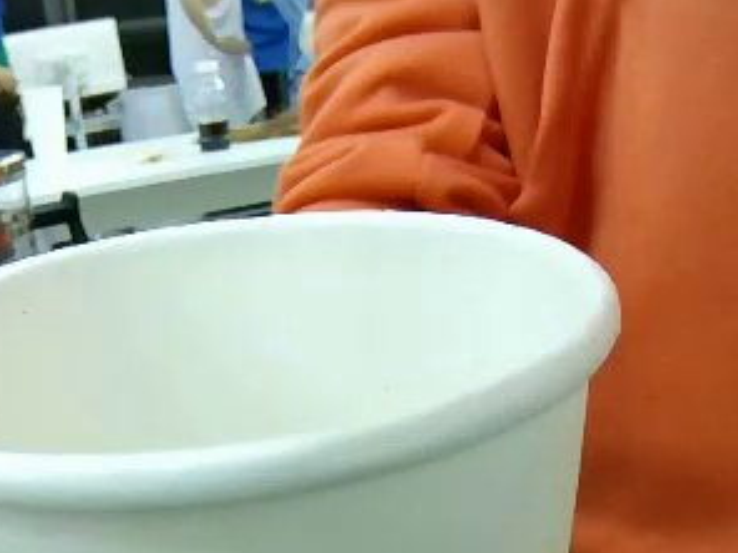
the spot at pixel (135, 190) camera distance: 1611 millimeters
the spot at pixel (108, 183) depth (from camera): 1577 millimeters
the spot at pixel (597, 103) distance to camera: 297 millimeters
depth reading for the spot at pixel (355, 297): 132 millimeters
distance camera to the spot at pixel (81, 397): 124 millimeters
